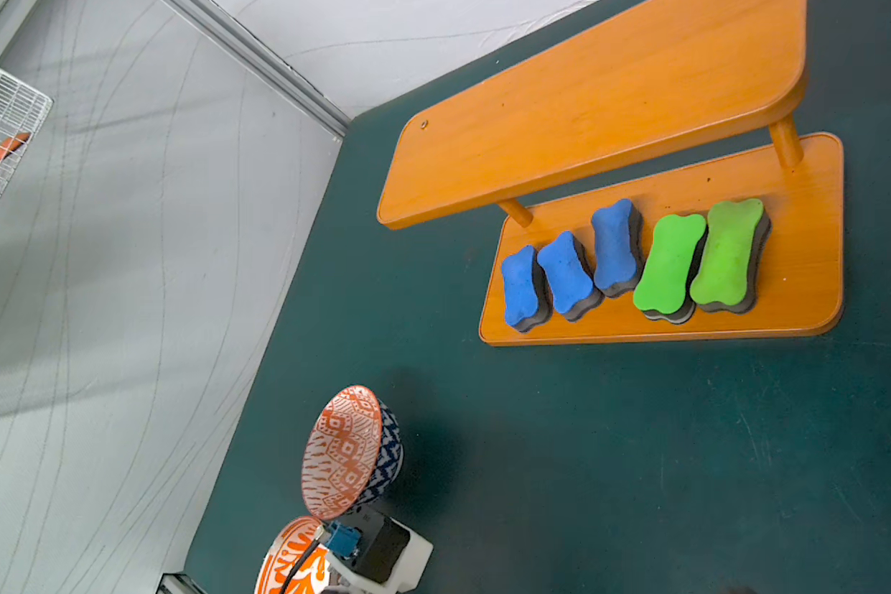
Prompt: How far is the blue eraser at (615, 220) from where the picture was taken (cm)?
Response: 38.1 centimetres

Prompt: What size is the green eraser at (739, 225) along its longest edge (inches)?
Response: 2.9 inches

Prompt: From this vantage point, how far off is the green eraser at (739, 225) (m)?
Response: 0.323 metres

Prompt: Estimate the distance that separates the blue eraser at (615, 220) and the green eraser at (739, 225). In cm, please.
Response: 9.3 centimetres

